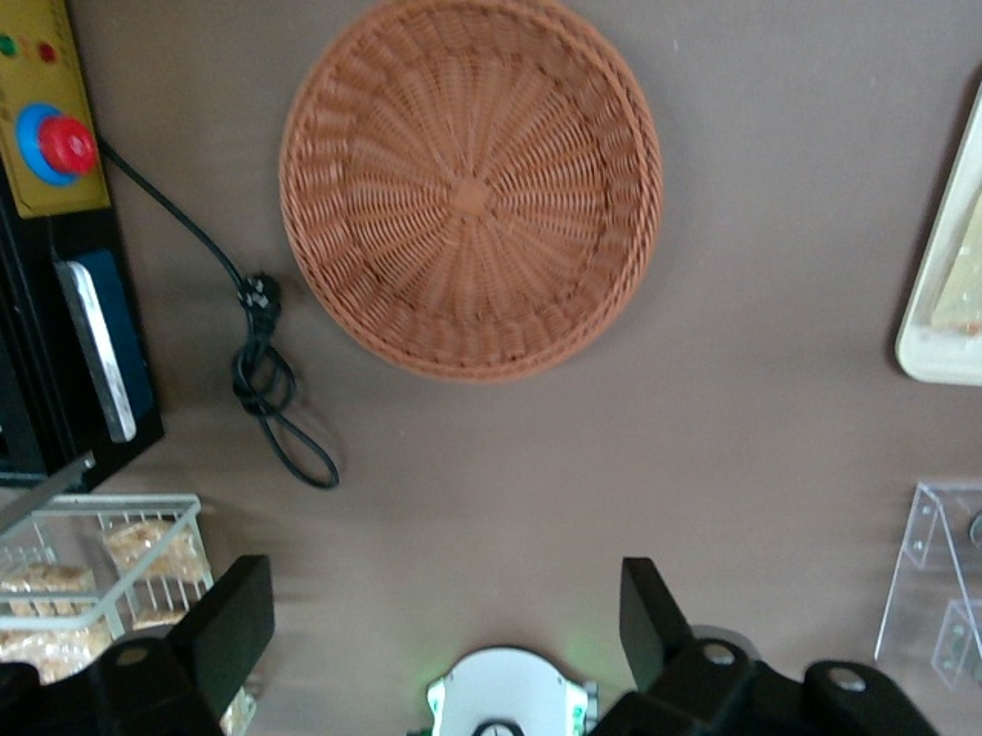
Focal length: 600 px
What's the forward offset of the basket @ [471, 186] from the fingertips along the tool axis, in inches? Approximately 13.8 inches.
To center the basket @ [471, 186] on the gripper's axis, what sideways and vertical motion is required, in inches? Left by 0.2 inches, up by 5.9 inches.
